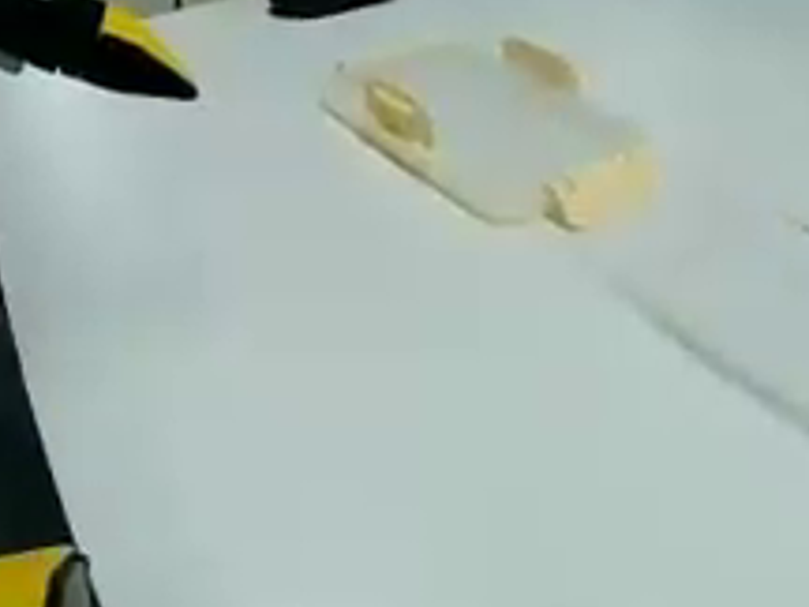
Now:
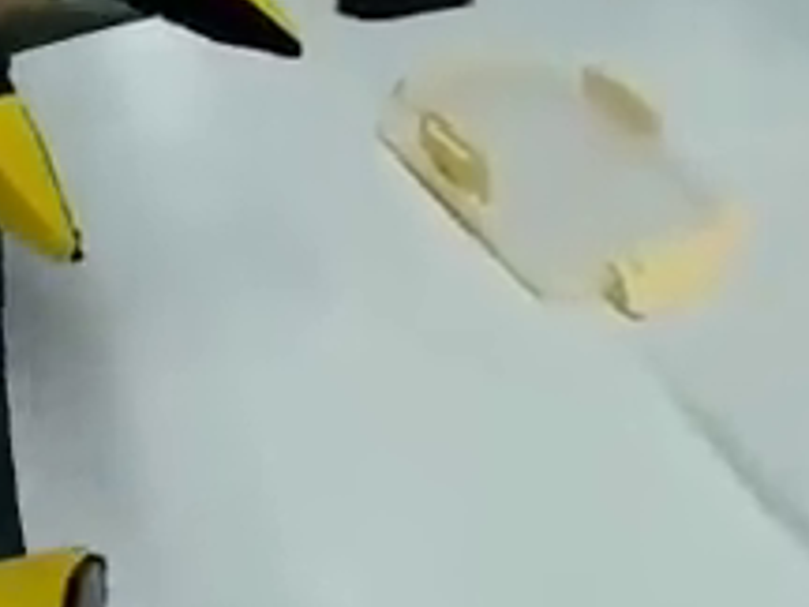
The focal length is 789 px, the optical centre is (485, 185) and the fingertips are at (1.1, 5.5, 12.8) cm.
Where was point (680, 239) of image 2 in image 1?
[609, 166]
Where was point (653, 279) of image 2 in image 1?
[587, 197]
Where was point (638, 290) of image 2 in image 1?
[575, 207]
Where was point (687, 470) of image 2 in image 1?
[637, 342]
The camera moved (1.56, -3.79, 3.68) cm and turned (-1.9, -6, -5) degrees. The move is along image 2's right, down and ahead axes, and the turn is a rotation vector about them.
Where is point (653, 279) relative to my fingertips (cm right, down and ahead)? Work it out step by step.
Same point in image 1: (587, 197)
Lens distortion: small
Without the rotation = (587, 197) rotated by (1.9, 6, 5) degrees = (672, 183)
Shift in y = 183 - 279 = -96 px
Pixels from centre = 183 - 185 = -2 px
Depth = (focal length · move down - pixels from centre · move ahead) / shift = (789 · (-3.79) - (-2) · 3.68) / (-96) = (-2990.31 - (-7.36)) / (-96) = -2982.95 / (-96) = 31.1 cm
Right of the camera = (x - centre x) · depth / focal length = (653 - 485) · 31.1 / 789 = 6.6 cm
Down from the camera = (y - centre y) · depth / focal length = (279 - 185) · 31.1 / 789 = 3.7 cm
Offset = (right, down, depth) - fingertips = (6.6, 3.7, 31.1) - (1.1, 5.5, 12.8) = (5.5, -1.8, 18.3) cm
Between the fingers? no
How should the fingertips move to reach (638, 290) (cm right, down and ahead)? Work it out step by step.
Same point in image 1: (575, 207)
Lens distortion: small
Without the rotation = (575, 207) rotated by (1.9, 6, 5) degrees = (659, 193)
Shift in y = 193 - 290 = -97 px
Pixels from centre = 193 - 185 = 8 px
Depth = (focal length · move down - pixels from centre · move ahead) / shift = (789 · (-3.79) - 8 · 3.68) / (-97) = (-2990.31 - 29.44) / (-97) = -3019.75 / (-97) = 31.1 cm
Right of the camera ≈ 6.2 cm
Down from the camera ≈ 4.2 cm
Offset = (right, down, depth) - fingertips = (6.2, 4.2, 31.1) - (1.1, 5.5, 12.8) = (5.1, -1.3, 18.3) cm
Between the fingers? no
